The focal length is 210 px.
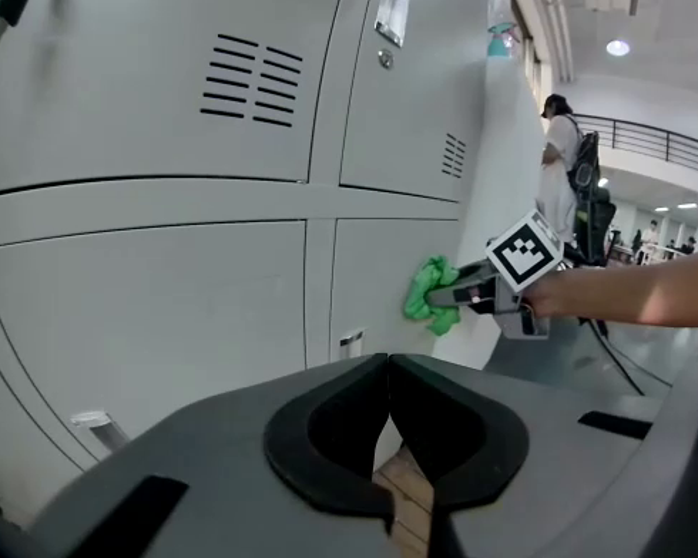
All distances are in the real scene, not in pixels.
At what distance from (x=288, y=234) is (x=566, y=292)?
0.32m

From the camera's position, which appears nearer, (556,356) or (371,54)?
(371,54)

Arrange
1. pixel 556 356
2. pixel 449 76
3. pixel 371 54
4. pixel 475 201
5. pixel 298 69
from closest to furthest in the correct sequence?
pixel 298 69 → pixel 371 54 → pixel 449 76 → pixel 475 201 → pixel 556 356

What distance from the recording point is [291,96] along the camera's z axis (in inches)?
5.04

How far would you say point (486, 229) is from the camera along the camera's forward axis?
0.38 meters

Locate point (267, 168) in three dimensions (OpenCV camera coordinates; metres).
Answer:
(-0.063, -0.080, 0.145)

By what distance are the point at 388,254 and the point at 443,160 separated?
16.8 cm

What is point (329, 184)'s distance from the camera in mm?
180

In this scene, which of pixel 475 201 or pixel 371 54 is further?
pixel 475 201

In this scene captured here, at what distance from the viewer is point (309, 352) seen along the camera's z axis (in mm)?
245

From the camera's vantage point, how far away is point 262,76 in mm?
110

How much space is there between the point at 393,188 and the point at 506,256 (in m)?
0.15

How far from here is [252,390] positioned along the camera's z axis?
76mm

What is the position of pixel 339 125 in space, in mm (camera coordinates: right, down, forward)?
(-12, -133, 161)

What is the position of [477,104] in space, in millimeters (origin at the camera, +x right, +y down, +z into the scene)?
(227, -316, 269)

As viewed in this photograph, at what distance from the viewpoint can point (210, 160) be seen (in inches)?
4.72

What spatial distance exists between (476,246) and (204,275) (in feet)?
1.49

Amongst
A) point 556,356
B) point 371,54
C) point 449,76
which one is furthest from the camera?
point 556,356

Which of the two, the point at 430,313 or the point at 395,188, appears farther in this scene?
the point at 430,313

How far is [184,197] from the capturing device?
12.1cm

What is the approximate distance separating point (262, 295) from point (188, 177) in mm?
107

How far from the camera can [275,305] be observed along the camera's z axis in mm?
196

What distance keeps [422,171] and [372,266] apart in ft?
0.47
